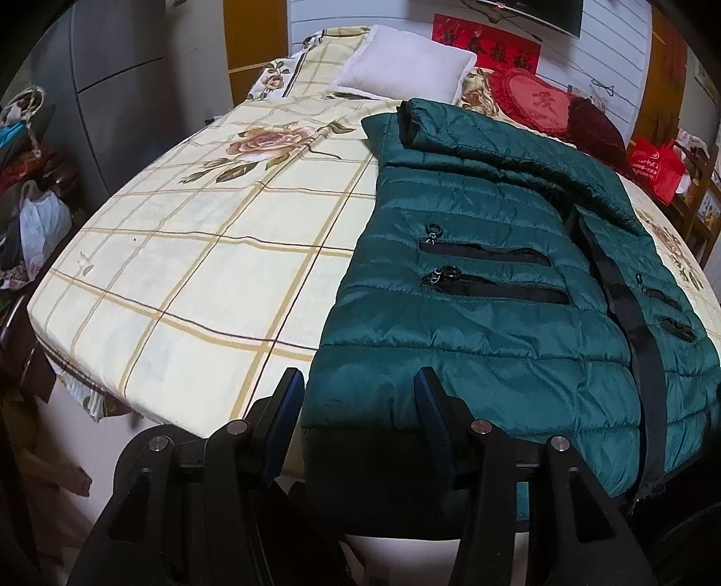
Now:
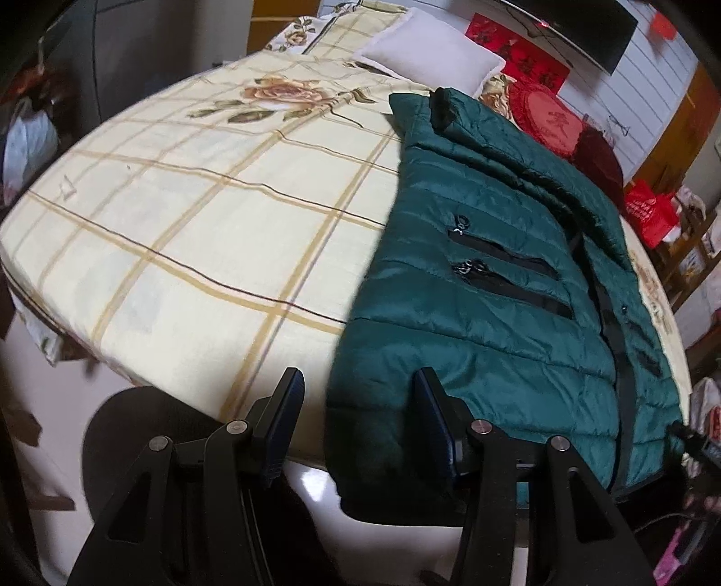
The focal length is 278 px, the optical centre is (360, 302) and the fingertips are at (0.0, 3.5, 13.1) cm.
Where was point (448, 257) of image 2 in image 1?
[418, 270]
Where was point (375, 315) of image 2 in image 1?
[336, 340]
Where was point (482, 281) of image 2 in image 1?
[455, 286]
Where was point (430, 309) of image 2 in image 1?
[390, 325]
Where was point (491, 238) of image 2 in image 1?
[468, 239]
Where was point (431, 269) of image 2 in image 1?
[395, 286]
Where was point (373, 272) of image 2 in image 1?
[337, 300]
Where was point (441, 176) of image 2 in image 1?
[412, 190]
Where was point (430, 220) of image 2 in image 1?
[397, 237]
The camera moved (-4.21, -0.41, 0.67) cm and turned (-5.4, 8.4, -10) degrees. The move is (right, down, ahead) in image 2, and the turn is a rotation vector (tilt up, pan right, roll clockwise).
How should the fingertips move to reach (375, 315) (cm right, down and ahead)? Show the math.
In image 1: (336, 340)
Lens distortion: small
With the camera's turn undone = (336, 340) rotated by (5.4, -8.4, 10) degrees = (291, 306)
Disparity in x = 291 - 375 = -84 px
Pixels from centre = 291 - 360 = -69 px
Depth = (focal length × move right - pixels from centre × move ahead) / disparity = (278 × (-4.21) - (-69) × 0.67) / (-84) = (-1170.38 - (-46.23)) / (-84) = -1124.15 / (-84) = 13.4 cm
Right of the camera = (x - centre x) × depth / focal length = (375 - 360) × 13.4 / 278 = 0.7 cm
Down from the camera = (y - centre y) × depth / focal length = (315 - 302) × 13.4 / 278 = 0.6 cm
From the fingertips = (right, down, depth) - fingertips = (0.7, 0.6, 13.4) - (0.0, 3.5, 13.1) = (0.7, -2.9, 0.3) cm
If I closed now, would that point be between the fingertips? no
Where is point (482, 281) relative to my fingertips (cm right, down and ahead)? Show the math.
In image 1: (455, 286)
Lens distortion: too large to triangulate
Estimated depth ≈ 16.9 cm
Right of the camera ≈ 8.0 cm
Down from the camera ≈ -1.4 cm
From the fingertips = (right, down, depth) - fingertips = (8.0, -1.4, 16.9) - (0.0, 3.5, 13.1) = (8.0, -4.9, 3.8) cm
If I closed now, would that point be between the fingertips? no
